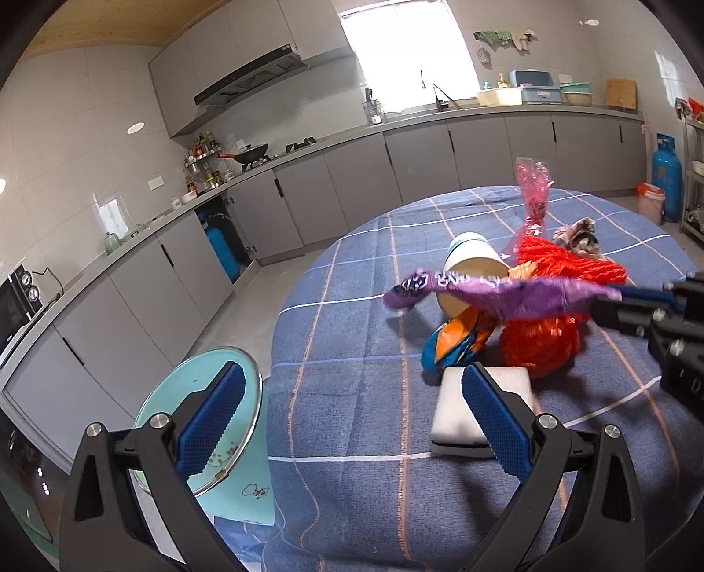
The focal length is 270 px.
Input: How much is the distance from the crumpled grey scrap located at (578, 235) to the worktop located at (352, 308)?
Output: 25.0 cm
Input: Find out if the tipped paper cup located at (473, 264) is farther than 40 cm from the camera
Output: no
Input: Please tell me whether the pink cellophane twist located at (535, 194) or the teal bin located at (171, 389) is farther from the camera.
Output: the teal bin
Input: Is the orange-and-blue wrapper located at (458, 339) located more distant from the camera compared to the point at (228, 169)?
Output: no
